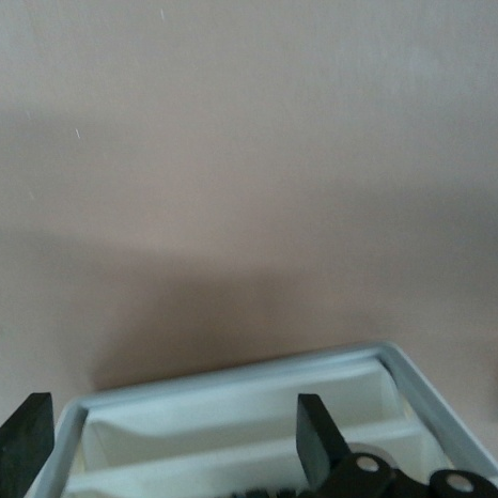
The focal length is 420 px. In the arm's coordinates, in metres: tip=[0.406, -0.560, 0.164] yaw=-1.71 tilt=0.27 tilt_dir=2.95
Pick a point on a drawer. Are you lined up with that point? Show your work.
Drawer: pixel (251, 413)
Going straight down, the gripper lands at: (190, 264)
Offset right in the image ~ 0.049 m
Offset up in the image ~ -0.129 m
Image right, in the arm's axes = (cos(yaw), sin(yaw)) = (cos(-1.71), sin(-1.71)) = (-0.139, -0.990)
Image up, in the arm's axes = (-sin(yaw), cos(yaw)) = (0.990, -0.139)
Move = offset right * image right + offset up * image up = 0.049 * (-0.139, -0.990) + (-0.129) * (0.990, -0.139) = (-0.135, -0.031) m
Target = tip + move = (0.406, -0.560) + (-0.135, -0.031) = (0.271, -0.591) m
Distance to move = sqrt((-0.135)**2 + (-0.031)**2) = 0.139 m
Lined up (within 0.02 m)? 0.139 >= 0.02, so no
